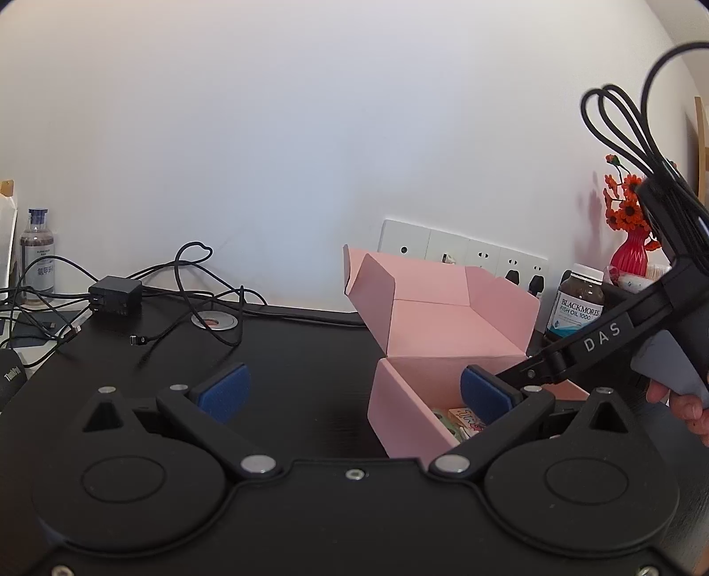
From the camera's point of view, is the black desk seen at 288,354 more than 71 cm away?
Options: No | Yes
No
From the camera's point of view, is the bottle seen at 577,301 more than 20 cm away?
Options: No | Yes
Yes
From the camera's point of view, is the white wall seen at 309,133 more than 20 cm away?
Options: No | Yes
Yes
From the camera's point of view, is the spot at 504,282 more than 50 cm away?
Options: Yes | No
No
From the camera's point of view, is the spot at 500,226 more than 90 cm away?
Options: Yes | No
No
From the camera's point of view, is the spot at 329,74 more than 100 cm away?
Options: Yes | No
No
